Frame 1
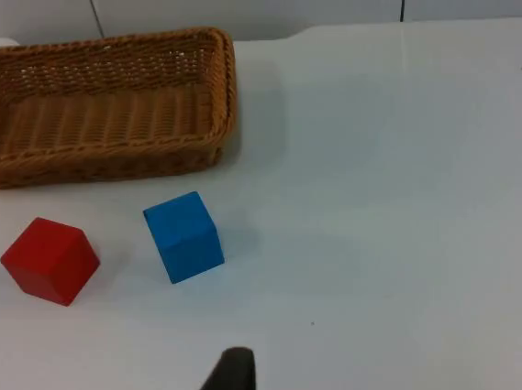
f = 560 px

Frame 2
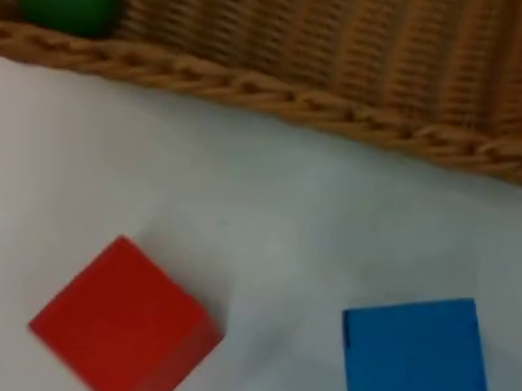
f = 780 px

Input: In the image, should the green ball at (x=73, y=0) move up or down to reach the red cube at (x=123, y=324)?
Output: down
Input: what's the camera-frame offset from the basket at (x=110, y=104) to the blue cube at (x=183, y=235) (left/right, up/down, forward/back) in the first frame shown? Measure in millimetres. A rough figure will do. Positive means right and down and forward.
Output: +113, +149, -181
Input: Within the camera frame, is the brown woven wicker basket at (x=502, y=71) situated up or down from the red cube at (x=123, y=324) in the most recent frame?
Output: up
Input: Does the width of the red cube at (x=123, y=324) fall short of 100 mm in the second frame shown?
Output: Yes.
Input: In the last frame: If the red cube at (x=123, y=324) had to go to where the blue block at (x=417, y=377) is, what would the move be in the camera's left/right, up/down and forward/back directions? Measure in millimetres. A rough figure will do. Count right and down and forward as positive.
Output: +106, +18, -8
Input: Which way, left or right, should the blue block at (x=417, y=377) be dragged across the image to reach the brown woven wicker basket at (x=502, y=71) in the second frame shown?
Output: right
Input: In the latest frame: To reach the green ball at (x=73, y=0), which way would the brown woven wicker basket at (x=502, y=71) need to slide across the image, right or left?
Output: left
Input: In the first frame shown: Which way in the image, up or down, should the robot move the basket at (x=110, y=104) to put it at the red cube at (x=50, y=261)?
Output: down
